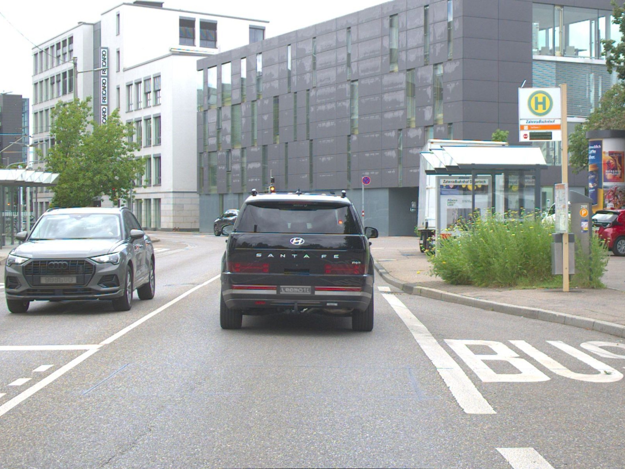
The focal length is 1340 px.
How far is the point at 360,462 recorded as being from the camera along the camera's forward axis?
8.01 metres

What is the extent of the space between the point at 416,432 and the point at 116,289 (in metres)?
11.6

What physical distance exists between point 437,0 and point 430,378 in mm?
61444

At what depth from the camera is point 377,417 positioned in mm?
9663

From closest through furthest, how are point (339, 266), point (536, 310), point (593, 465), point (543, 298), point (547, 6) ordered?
point (593, 465), point (339, 266), point (536, 310), point (543, 298), point (547, 6)

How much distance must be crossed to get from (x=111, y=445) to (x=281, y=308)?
6.71 m

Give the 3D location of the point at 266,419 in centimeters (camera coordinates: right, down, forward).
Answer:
(-33, 132, 961)

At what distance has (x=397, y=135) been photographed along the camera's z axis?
75.9 meters

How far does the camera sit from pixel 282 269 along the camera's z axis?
599 inches

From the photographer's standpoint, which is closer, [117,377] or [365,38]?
[117,377]

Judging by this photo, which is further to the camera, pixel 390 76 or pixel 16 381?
pixel 390 76

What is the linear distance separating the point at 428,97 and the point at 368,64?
7857mm

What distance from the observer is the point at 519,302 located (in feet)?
69.1

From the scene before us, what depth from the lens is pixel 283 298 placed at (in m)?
15.0

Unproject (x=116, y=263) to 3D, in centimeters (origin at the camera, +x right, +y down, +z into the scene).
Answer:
(-294, 43, 2006)

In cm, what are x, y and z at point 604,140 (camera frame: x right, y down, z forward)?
(1048, -334, 4793)

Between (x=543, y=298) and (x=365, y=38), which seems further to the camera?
(x=365, y=38)

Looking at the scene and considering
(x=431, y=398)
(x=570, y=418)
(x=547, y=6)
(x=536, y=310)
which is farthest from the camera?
(x=547, y=6)

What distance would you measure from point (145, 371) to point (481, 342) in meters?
4.70

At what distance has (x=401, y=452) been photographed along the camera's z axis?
840cm

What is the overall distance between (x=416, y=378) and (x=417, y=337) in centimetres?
399

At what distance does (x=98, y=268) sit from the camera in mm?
20094

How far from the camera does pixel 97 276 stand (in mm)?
19845
